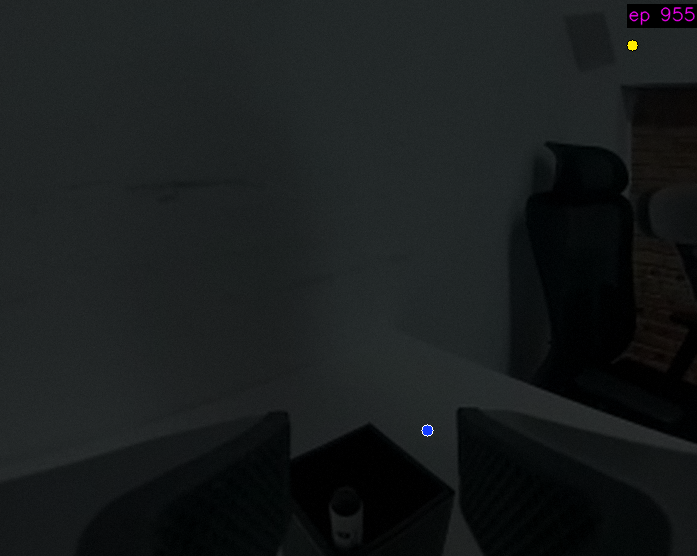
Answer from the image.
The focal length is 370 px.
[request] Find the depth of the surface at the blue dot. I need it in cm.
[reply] 42.2 cm
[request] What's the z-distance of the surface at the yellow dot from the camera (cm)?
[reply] 95.3 cm
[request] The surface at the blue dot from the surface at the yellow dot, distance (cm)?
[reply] 147.3 cm
